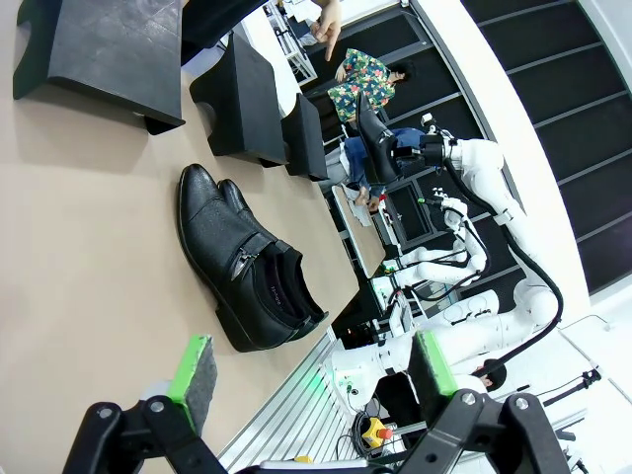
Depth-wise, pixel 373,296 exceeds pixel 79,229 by 186.7 centimeters.
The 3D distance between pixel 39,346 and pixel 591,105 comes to 541.8 centimeters.
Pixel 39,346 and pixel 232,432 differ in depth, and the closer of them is pixel 39,346.
